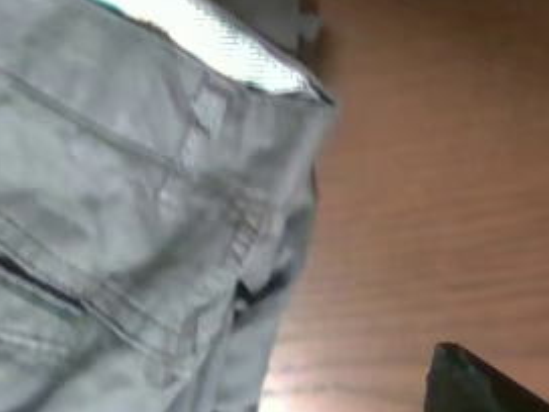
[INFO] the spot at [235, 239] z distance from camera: 0.24 m.
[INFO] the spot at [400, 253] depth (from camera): 0.26 m.
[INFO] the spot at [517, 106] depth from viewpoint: 0.26 m.
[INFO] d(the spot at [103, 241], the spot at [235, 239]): 0.05 m.
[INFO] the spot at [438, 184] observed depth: 0.26 m.
